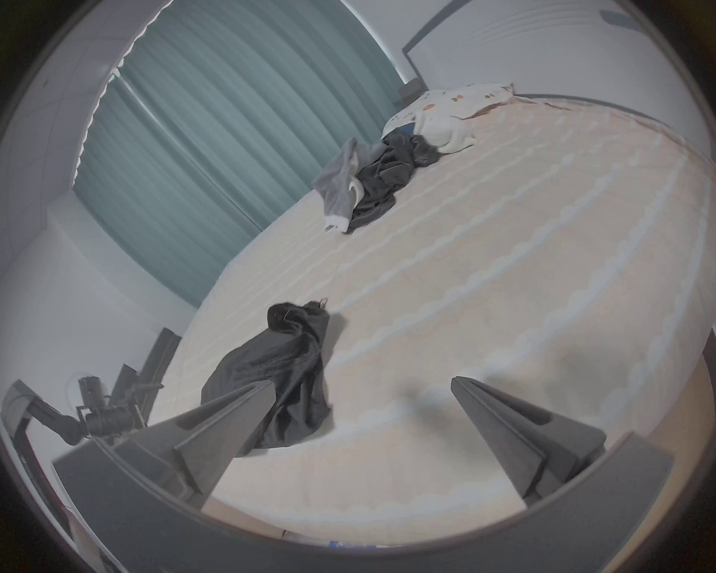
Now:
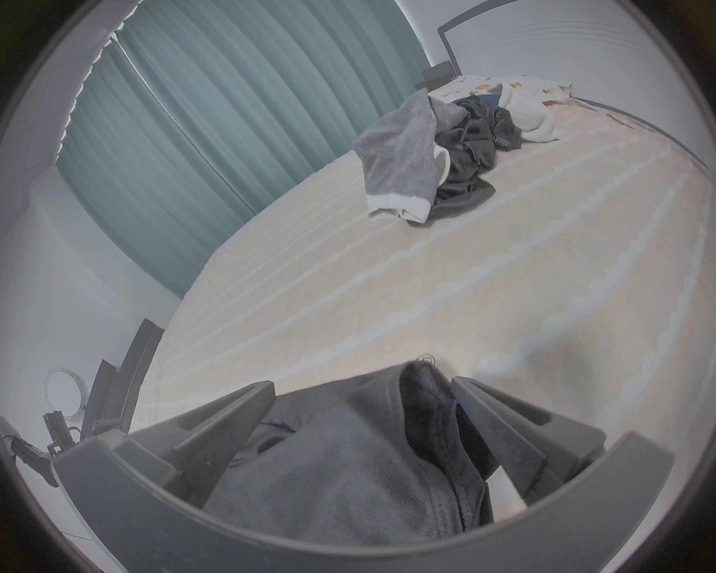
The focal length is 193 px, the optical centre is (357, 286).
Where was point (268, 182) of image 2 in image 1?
[270, 201]
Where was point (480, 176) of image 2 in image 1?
[394, 193]
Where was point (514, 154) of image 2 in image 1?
[427, 168]
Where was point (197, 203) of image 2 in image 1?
[209, 222]
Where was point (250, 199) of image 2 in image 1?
[255, 216]
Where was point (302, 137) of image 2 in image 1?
[296, 160]
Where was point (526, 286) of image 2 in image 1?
[380, 259]
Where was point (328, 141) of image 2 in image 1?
[318, 161]
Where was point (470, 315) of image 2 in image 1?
[349, 278]
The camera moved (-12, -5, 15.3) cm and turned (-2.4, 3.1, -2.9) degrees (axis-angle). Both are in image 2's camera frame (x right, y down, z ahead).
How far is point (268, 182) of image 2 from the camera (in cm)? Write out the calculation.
Match in image 1: (270, 201)
Lens distortion: too large to triangulate
Estimated depth ≈ 129.3 cm
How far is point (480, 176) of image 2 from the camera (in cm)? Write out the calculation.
Match in image 1: (394, 193)
Lens distortion: too large to triangulate
Estimated depth ≈ 24.7 cm
